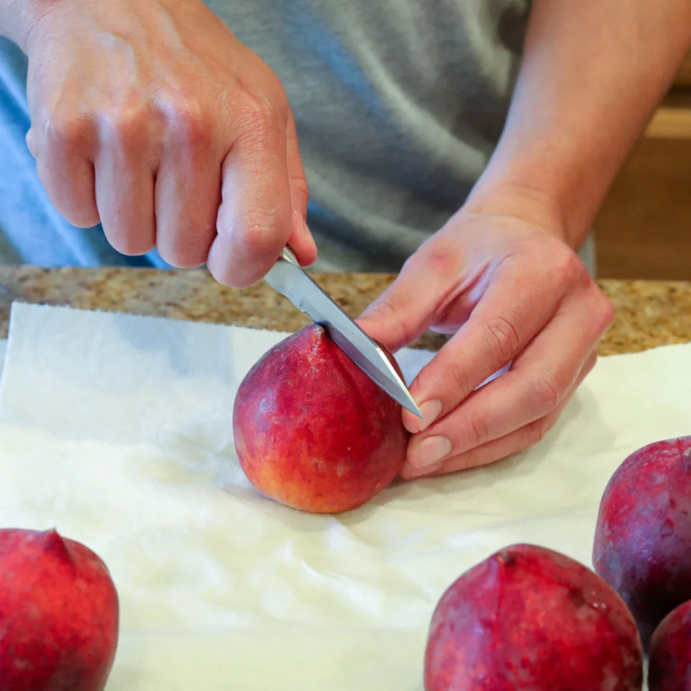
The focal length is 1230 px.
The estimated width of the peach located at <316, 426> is 6.7 cm.
